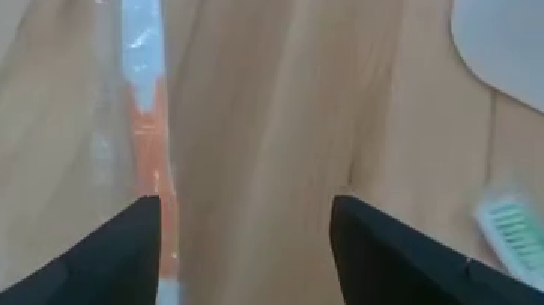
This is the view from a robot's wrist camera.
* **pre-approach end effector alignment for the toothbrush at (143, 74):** left by 3.3 centimeters / up by 1.6 centimeters
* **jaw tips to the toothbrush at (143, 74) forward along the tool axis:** 6.1 centimeters
